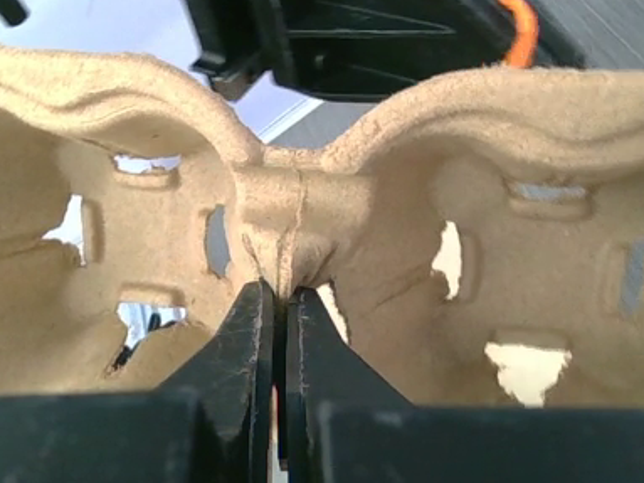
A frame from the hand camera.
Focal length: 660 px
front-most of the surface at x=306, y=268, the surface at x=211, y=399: the surface at x=211, y=399
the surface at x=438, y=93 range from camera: 0.12 metres
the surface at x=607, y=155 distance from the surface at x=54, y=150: 0.13 metres
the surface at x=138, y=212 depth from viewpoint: 0.17 metres
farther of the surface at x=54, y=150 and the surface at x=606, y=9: the surface at x=606, y=9
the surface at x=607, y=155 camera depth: 0.13 metres
